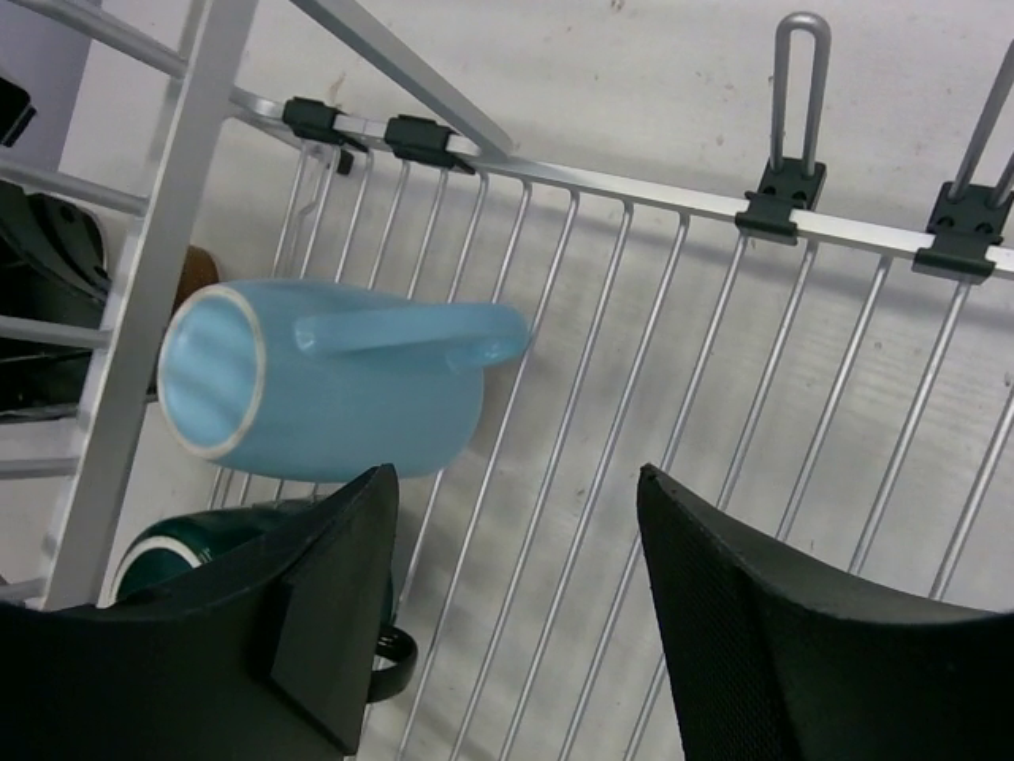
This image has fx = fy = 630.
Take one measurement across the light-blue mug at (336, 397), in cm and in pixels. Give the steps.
Physical size: about 7.2 cm
Opposite edges: (326, 481), (351, 287)
Apparent size = sqrt((351 - 326)^2 + (481 - 287)^2) = 196 px
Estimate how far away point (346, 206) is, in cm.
38.0
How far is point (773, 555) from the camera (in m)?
0.09
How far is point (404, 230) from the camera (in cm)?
35.7
